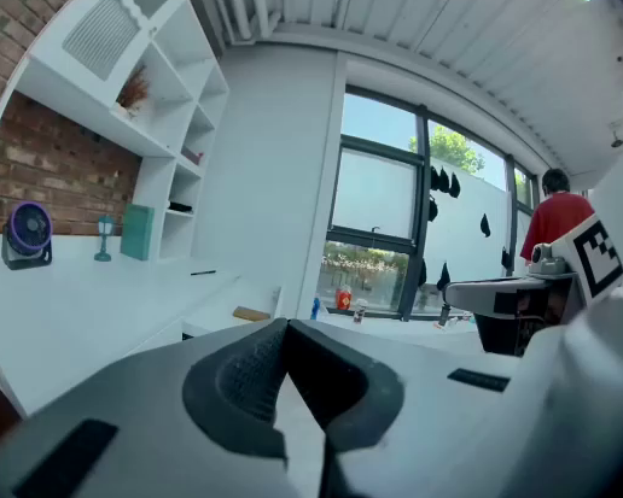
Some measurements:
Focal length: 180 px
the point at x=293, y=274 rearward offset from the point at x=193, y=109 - 0.59 m
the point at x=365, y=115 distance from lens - 1.52 m
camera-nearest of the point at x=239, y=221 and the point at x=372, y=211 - the point at x=239, y=221
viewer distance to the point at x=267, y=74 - 1.03 m
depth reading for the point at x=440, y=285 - 1.74 m
